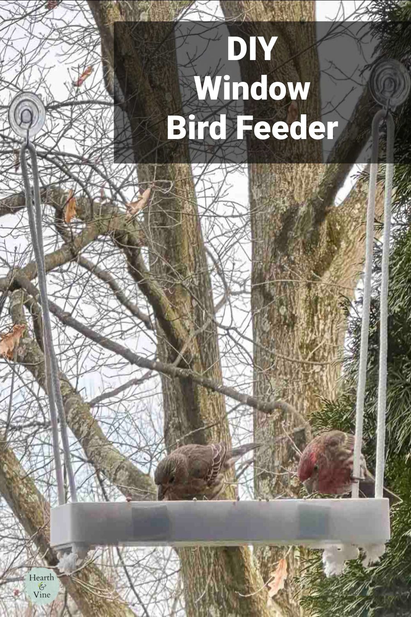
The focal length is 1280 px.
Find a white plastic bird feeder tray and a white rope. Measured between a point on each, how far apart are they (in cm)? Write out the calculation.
White plastic bird feeder tray: at (220, 523), depth ≈ 129.2 cm
White rope: at (366, 303), depth ≈ 144.4 cm
Difference across the image ≈ 27.8 cm
Depth difference = 144.4 - 129.2 = 15.2 cm
Straight-line distance = sqrt(difference across the image^2 + depth difference^2) = sqrt(27.8^2 + 15.2^2) = 31.7 cm
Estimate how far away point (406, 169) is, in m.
1.744
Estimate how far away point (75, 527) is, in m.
1.266
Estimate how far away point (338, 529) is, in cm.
131.1
